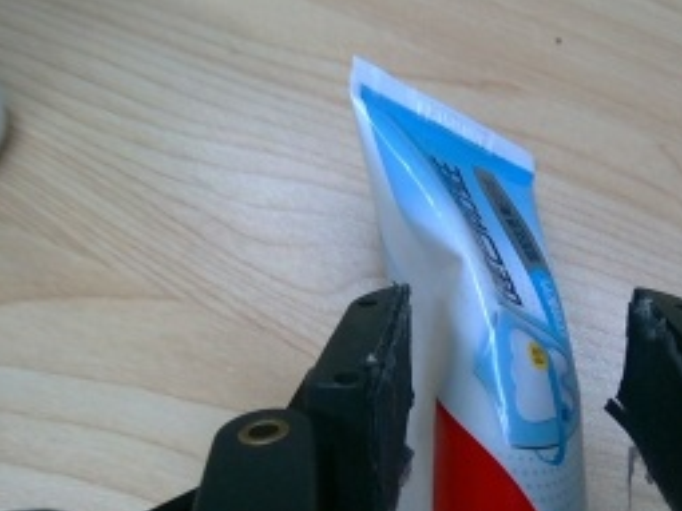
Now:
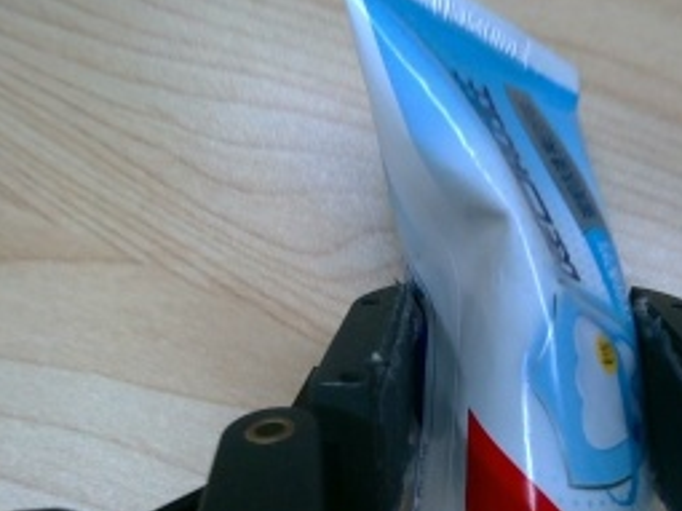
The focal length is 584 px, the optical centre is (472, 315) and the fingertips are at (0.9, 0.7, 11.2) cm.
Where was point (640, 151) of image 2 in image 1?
[581, 216]
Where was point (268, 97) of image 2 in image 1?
[287, 171]
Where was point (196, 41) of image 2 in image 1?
[230, 127]
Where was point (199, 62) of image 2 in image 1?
[232, 144]
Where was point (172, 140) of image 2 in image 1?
[209, 203]
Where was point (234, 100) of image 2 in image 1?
[259, 173]
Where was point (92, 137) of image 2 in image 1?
[144, 201]
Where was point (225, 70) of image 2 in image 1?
[252, 150]
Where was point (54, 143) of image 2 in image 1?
[113, 205]
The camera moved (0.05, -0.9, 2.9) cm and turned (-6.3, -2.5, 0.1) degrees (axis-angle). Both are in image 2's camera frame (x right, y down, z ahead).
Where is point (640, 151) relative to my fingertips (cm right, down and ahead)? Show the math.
In image 1: (581, 216)
Lens distortion: small
Corrected for the turn = (581, 216) rotated by (6.3, 2.5, -0.1) degrees = (611, 147)
Disparity in x = 611 - 640 = -29 px
Pixels from centre = 611 - 472 = 139 px
Depth = (focal length * move right - pixels from centre * move ahead) / disparity = (584 * 0.05 - 139 * 2.9) / (-29) = (29.2 - 403.1) / (-29) = -373.9 / (-29) = 12.9 cm
Right of the camera = (x - centre x) * depth / focal length = (640 - 472) * 12.9 / 584 = 3.7 cm
Down from the camera = (y - centre y) * depth / focal length = (151 - 315) * 12.9 / 584 = -3.6 cm
From the fingertips = (right, down, depth) - fingertips = (3.7, -3.6, 12.9) - (0.9, 0.7, 11.2) = (2.8, -4.3, 1.7) cm
If I closed now, would that point be between the fingertips? no
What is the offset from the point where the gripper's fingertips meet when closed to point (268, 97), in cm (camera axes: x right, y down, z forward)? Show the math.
In image 1: (287, 171)
Lens distortion: small
Corrected for the turn = (287, 171) rotated by (6.3, 2.5, -0.1) degrees = (309, 103)
Disparity in x = 309 - 268 = 41 px
Pixels from centre = 309 - 472 = -163 px
Depth = (focal length * move right - pixels from centre * move ahead) / disparity = (584 * 0.05 - (-163) * 2.9) / 41 = (29.2 - (-472.7)) / 41 = 501.9 / 41 = 12.2 cm
Right of the camera = (x - centre x) * depth / focal length = (268 - 472) * 12.2 / 584 = -4.3 cm
Down from the camera = (y - centre y) * depth / focal length = (97 - 315) * 12.2 / 584 = -4.6 cm
From the fingertips = (right, down, depth) - fingertips = (-4.3, -4.6, 12.2) - (0.9, 0.7, 11.2) = (-5.2, -5.3, 1.0) cm
If I closed now, would that point be between the fingertips? no
